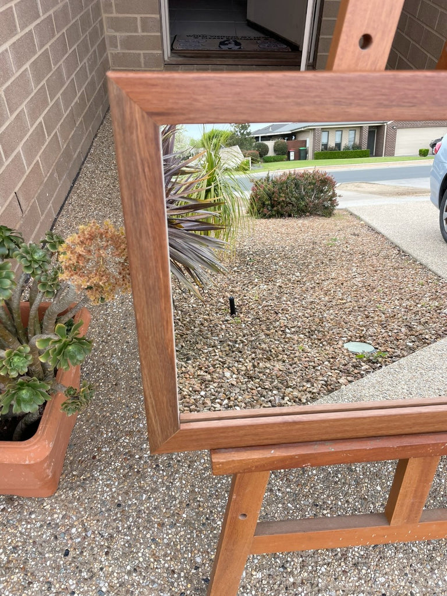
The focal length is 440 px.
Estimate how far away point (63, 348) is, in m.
0.939
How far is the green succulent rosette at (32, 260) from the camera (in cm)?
99.2
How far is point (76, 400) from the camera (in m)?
1.104
